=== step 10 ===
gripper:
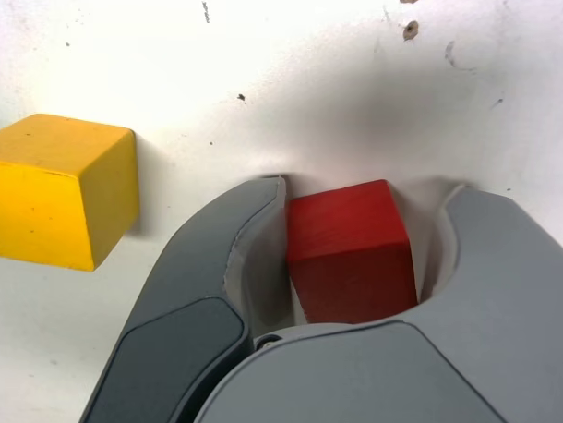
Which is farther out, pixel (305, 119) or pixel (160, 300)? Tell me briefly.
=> Pixel (305, 119) is further away.
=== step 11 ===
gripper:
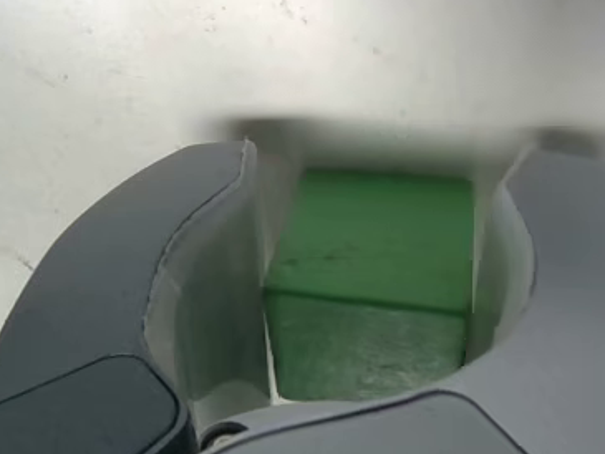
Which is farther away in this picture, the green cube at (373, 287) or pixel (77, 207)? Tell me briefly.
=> Pixel (77, 207), by depth.
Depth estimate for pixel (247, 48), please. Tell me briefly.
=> Roughly 5.4 in from the viewpoint.
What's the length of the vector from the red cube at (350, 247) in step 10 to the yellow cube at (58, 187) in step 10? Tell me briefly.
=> Looks like 3.6 in.
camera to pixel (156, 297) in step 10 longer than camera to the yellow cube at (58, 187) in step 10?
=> no
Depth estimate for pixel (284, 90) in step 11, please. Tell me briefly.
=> Around 5.6 in.
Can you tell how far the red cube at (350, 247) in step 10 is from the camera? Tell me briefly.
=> Depth: 4.4 in.
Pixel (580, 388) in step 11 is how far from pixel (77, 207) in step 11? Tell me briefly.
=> I get 5.9 in.
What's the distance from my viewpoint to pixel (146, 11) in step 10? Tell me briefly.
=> Its depth is about 4.6 in.
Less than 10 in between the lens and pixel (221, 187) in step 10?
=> yes
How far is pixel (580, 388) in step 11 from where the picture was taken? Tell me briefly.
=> Around 2.5 in.
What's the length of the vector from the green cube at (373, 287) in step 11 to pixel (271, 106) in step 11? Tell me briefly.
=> 2.0 in
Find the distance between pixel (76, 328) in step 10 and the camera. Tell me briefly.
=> Around 8.2 in.
